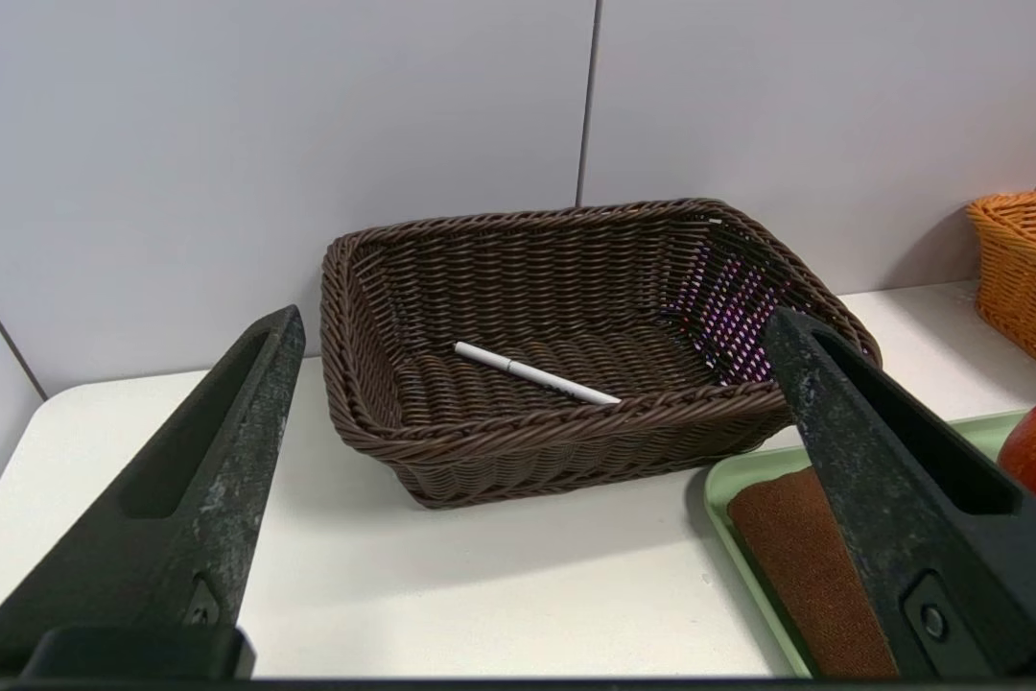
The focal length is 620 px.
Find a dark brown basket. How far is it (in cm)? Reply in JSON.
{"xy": [623, 296], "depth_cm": 48.2}
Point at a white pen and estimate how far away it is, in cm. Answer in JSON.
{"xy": [465, 348], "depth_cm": 46.1}
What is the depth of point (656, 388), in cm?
44.0
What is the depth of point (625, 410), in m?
0.302
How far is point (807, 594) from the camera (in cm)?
29.1
